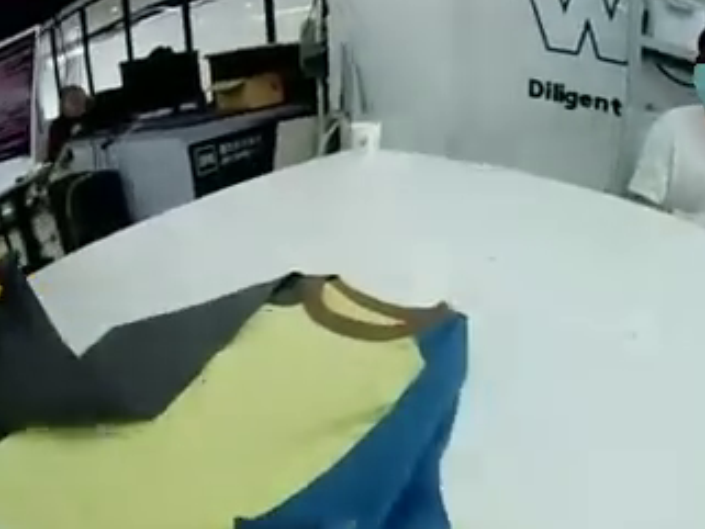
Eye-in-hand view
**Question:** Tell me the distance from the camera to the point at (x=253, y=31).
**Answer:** 3.58 m

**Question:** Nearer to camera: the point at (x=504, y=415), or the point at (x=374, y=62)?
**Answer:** The point at (x=504, y=415)

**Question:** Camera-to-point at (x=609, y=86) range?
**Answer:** 2.12 m

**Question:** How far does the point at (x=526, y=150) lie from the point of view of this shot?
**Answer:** 2.49 m

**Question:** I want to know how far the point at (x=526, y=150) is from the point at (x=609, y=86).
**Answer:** 0.64 m

